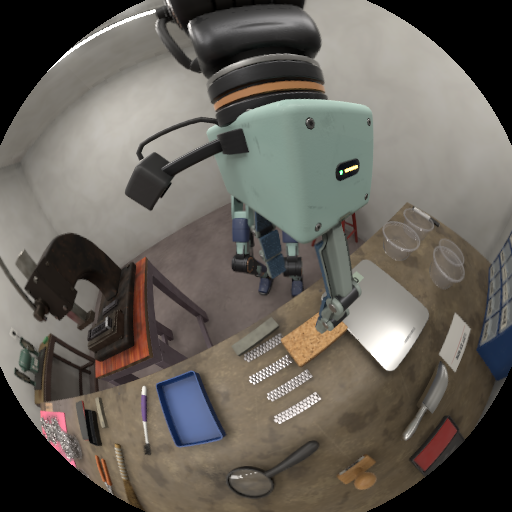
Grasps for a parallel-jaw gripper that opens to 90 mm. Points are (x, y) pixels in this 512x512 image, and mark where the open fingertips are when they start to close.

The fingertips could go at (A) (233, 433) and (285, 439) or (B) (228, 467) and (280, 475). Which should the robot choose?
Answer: B

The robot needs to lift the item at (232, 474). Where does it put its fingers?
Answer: [[271, 461], [273, 495]]

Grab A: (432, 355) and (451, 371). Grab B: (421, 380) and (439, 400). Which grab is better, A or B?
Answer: B

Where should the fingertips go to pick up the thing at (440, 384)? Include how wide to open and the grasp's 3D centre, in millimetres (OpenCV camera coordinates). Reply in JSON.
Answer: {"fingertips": [[409, 404], [431, 416]], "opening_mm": 75, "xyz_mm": [290, 272, 91]}

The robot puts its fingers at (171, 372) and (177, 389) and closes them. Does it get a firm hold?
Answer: Yes

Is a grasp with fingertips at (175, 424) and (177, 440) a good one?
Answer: No

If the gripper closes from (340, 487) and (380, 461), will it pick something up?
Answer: Yes

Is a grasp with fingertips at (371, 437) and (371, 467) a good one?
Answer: No

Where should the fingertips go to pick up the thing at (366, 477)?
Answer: [[346, 487], [376, 464]]

